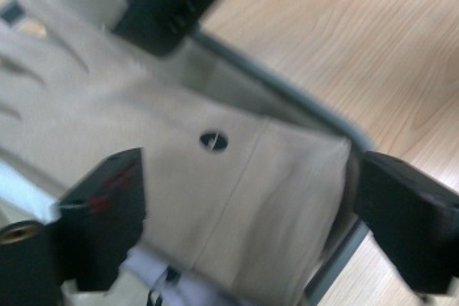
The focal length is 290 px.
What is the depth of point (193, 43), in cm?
17.7
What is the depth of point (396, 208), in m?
0.08
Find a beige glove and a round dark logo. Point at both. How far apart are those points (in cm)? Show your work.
Beige glove: pixel (244, 174), depth: about 13.9 cm
Round dark logo: pixel (213, 139), depth: about 14.8 cm
Difference in the image plane: about 2.3 cm
Depth difference = 14.8 - 13.9 = 0.9 cm
Distance = sqrt(difference in the image plane^2 + depth difference^2) = sqrt(2.3^2 + 0.9^2) = 2.5 cm
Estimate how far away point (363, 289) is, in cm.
19.2
